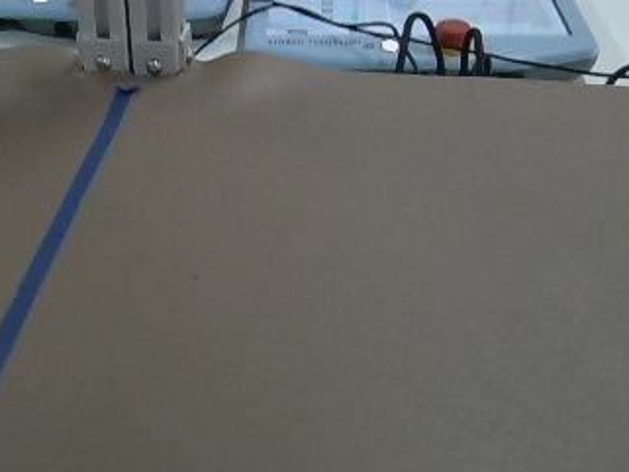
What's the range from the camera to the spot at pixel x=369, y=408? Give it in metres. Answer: ~0.355 m
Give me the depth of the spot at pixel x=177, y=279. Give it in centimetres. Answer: ~41.2 cm
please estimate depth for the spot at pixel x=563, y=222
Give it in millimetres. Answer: ~461 mm
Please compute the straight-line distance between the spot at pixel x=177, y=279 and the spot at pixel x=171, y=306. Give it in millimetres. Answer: ~20 mm
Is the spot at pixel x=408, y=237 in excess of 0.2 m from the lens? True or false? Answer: true
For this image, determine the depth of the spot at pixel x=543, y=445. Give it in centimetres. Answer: ~34.7 cm
